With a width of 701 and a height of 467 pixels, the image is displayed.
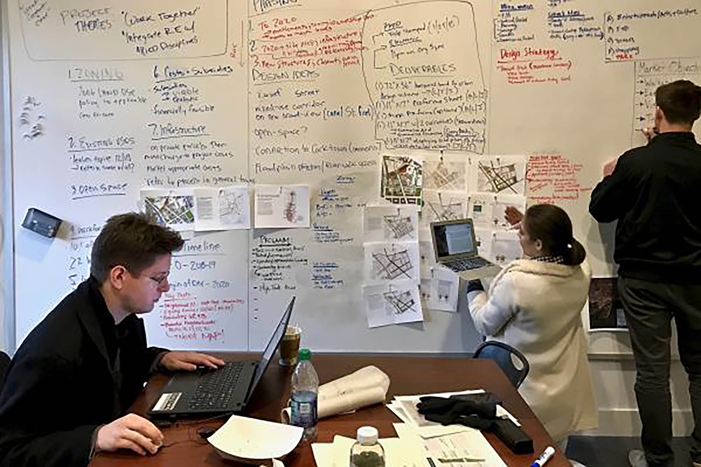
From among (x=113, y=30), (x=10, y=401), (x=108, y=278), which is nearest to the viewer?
(x=10, y=401)

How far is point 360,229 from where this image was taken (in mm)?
3342

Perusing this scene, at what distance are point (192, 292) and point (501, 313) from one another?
1.45m

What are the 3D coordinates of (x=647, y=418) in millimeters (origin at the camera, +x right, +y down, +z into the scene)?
(1304, 813, 3189)

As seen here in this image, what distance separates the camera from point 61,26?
3.27 metres

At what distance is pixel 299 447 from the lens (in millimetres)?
1691

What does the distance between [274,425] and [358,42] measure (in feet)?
6.61

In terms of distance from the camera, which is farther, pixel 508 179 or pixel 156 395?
pixel 508 179

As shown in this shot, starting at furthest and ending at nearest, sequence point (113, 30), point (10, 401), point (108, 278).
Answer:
point (113, 30) → point (108, 278) → point (10, 401)

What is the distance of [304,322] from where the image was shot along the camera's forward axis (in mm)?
3389

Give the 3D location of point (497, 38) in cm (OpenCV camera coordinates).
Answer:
(66, -87, 324)

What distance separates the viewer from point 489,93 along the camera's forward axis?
3.27 m

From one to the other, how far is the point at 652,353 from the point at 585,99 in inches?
45.7

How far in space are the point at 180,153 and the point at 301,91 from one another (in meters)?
0.62

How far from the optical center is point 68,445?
65.4 inches

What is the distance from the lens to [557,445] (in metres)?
1.80

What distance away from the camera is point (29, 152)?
3.32m

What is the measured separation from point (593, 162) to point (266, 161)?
4.87 feet

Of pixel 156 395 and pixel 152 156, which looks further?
pixel 152 156

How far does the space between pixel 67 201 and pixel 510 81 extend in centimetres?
209

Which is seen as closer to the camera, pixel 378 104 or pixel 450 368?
pixel 450 368

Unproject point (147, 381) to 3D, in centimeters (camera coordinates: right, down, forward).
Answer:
(-60, 44, 215)

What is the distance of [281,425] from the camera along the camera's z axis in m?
1.75
